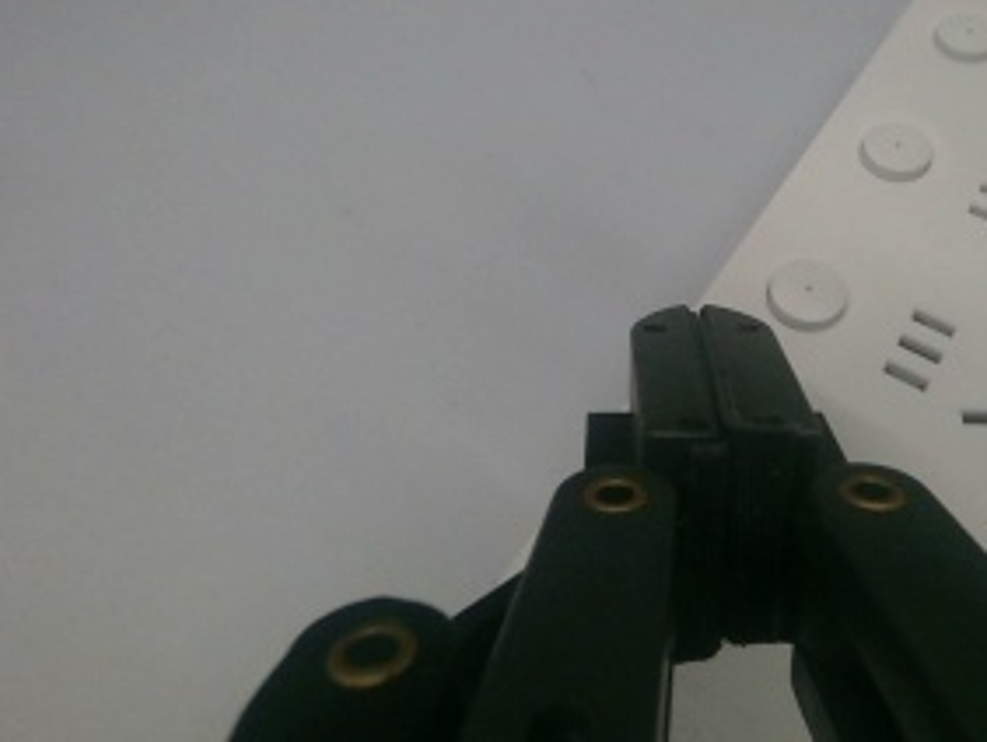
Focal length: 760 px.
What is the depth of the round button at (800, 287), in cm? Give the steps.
Real size: about 1.4 cm
Opposite edges: (781, 268), (833, 320)
Size in pixels = sqrt((833 - 781)^2 + (320 - 268)^2) = 74 px
Distance from the camera = focal length * real size / size in pixels = 760 * 1.4 / 74 = 14.4 cm
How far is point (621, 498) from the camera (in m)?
0.07
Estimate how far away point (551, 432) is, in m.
0.17
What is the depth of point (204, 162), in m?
0.22
